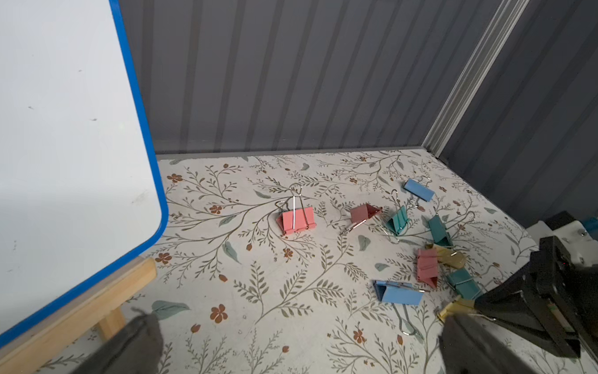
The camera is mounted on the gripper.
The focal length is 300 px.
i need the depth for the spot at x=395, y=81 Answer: 0.621 m
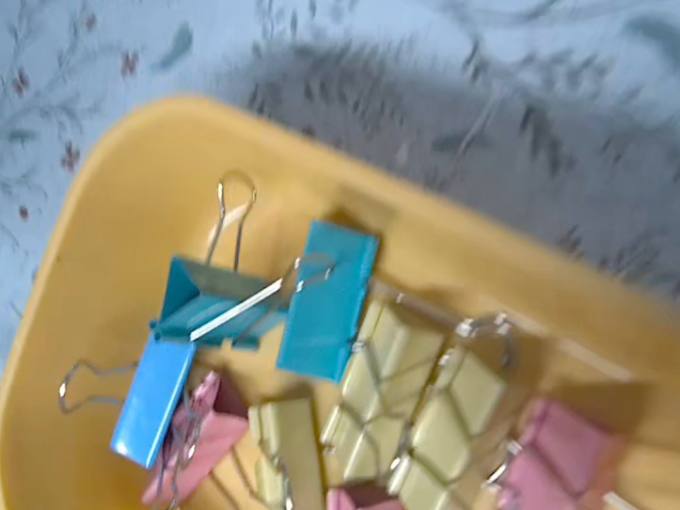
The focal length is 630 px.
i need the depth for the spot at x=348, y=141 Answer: 0.248 m
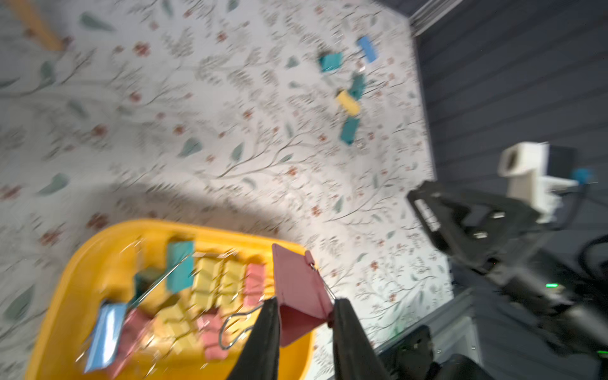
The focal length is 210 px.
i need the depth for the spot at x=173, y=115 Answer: 0.278 m
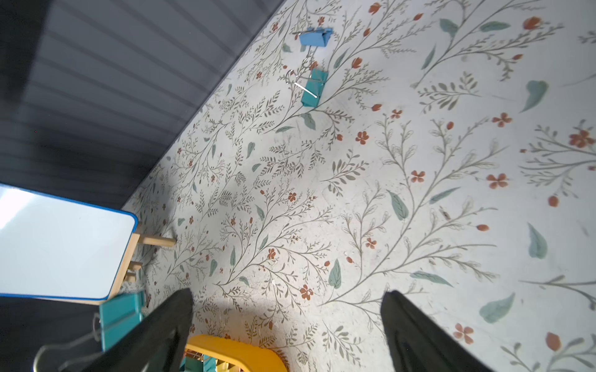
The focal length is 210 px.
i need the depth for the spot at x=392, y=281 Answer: 0.228 m
